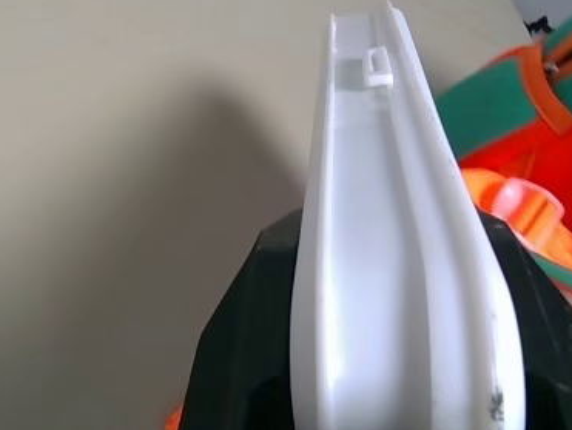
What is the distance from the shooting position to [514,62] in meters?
0.336

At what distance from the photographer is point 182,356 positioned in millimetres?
225

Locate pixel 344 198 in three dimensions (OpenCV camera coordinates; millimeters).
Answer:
(10, -3, 101)

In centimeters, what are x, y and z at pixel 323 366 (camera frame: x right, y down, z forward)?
(0.5, 1.9, 7.7)

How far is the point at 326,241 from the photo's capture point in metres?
0.090

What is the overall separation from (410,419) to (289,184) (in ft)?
0.791

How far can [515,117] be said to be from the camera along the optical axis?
0.324 meters

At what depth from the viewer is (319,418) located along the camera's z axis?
0.075m

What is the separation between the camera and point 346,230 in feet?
0.308

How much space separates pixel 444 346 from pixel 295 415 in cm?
2.1

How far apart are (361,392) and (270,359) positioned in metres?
0.013

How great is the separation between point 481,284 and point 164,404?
156 millimetres

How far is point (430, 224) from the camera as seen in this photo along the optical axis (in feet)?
0.302

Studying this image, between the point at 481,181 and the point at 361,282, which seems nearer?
the point at 361,282

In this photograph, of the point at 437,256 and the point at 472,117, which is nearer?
the point at 437,256

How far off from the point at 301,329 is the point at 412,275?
0.017 metres

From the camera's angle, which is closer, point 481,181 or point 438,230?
point 438,230

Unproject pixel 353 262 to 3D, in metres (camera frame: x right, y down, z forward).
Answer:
(0.010, 0.007, 0.088)

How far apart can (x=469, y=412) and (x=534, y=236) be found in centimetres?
26.7

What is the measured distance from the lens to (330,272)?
86 millimetres

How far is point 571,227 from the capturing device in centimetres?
34.5
